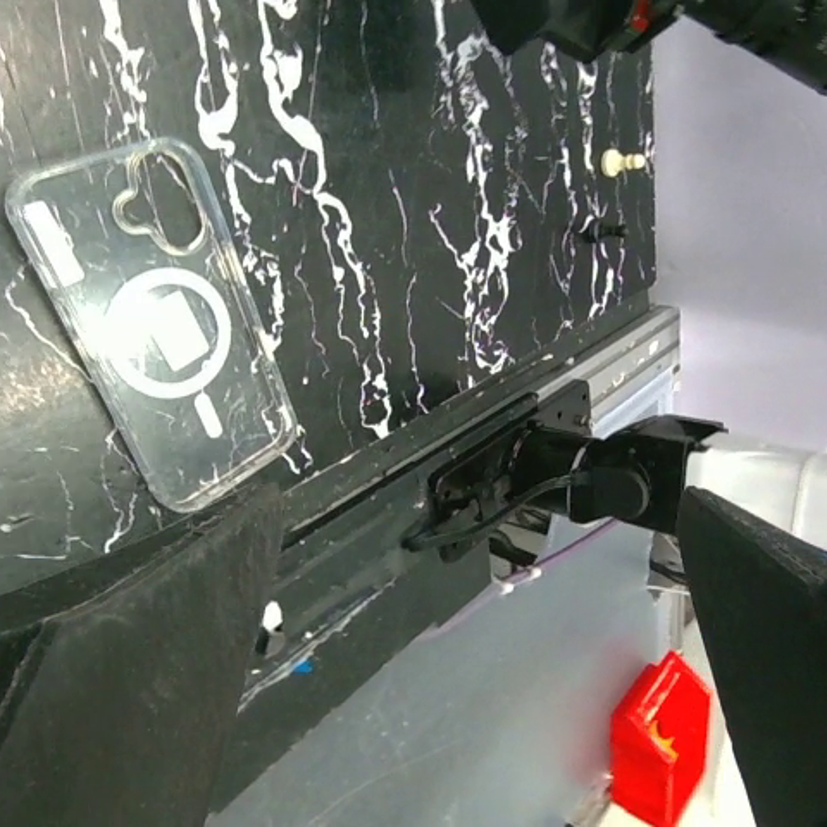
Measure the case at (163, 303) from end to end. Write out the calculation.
Physical span ≈ 15.2 cm
Edges: (88, 157), (251, 475)
Span in pixels = √((251 − 88)² + (475 − 157)²) = 357 px
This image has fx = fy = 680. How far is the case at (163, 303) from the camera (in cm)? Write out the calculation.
Depth = focal length × physical span / span in pixels = 680 × 15.2 / 357 = 29.0 cm
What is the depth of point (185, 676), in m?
0.102
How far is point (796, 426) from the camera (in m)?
0.676
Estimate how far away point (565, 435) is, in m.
0.498
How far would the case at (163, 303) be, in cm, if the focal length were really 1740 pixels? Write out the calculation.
Depth = focal length × physical span / span in pixels = 1740 × 15.2 / 357 = 74.1 cm
